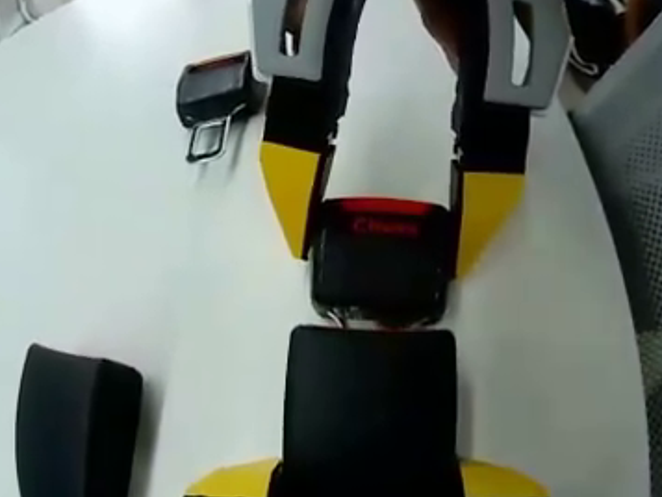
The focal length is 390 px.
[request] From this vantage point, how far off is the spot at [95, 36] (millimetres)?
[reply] 361
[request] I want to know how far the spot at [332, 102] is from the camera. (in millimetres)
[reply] 130
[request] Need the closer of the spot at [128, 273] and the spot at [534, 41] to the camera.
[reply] spot at [534, 41]
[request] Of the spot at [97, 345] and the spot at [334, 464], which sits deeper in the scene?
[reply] spot at [97, 345]
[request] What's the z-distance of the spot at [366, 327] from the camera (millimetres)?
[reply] 145
